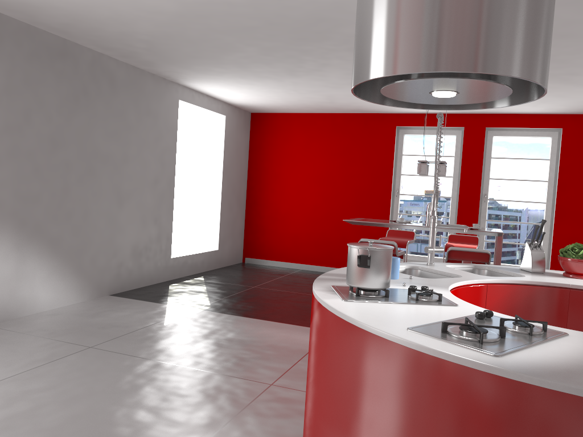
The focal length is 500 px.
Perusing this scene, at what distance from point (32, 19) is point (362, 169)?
5108mm

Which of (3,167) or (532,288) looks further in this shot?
(3,167)

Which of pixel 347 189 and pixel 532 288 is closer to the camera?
pixel 532 288

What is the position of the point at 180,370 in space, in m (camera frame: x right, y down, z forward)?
(-0.77, 1.05, 3.49)

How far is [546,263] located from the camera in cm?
725

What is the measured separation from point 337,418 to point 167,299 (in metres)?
4.20

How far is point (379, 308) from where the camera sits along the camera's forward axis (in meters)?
1.82

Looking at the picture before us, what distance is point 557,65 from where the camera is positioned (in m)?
4.68

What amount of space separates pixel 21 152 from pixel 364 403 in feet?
13.2

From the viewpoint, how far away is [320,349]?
1.90 metres

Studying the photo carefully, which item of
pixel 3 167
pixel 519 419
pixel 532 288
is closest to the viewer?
pixel 519 419

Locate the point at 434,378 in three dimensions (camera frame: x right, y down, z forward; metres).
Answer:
(0.39, 0.43, 1.36)

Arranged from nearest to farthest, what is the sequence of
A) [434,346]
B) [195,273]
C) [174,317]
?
[434,346], [174,317], [195,273]

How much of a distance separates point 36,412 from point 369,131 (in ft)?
20.8

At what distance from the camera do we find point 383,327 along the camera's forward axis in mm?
1556

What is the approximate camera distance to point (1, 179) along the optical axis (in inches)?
168

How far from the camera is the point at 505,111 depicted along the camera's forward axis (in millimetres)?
7139

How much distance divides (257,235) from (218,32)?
4791 mm

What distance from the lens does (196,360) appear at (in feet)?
12.2

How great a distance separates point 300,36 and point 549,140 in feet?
15.3

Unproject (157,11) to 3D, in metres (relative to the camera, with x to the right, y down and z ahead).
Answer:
(-1.03, -1.59, 3.87)

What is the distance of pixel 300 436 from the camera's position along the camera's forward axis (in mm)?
2653

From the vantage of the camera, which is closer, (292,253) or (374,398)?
(374,398)
